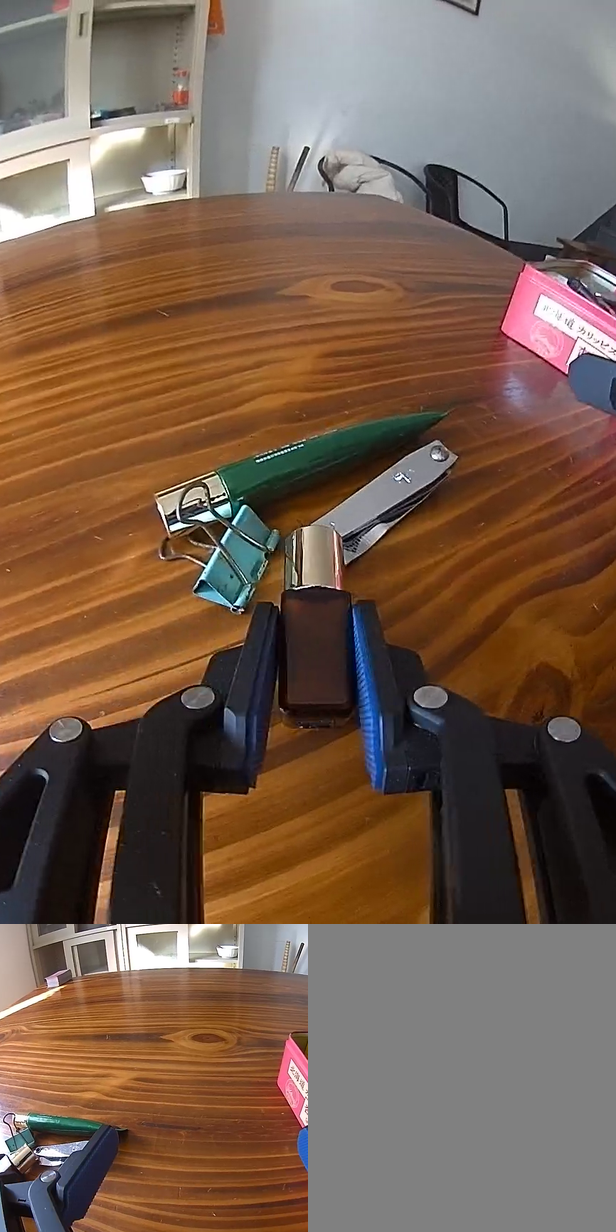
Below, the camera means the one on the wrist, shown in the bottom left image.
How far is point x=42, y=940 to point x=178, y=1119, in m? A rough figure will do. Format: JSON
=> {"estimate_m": 1.95}
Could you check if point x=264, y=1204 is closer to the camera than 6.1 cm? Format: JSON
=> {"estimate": false}
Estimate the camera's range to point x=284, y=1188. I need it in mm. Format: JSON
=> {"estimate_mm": 137}
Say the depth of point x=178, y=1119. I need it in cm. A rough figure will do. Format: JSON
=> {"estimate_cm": 21}
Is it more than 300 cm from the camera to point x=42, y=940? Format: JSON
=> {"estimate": false}
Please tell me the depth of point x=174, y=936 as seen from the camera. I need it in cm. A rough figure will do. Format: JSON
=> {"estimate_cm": 137}
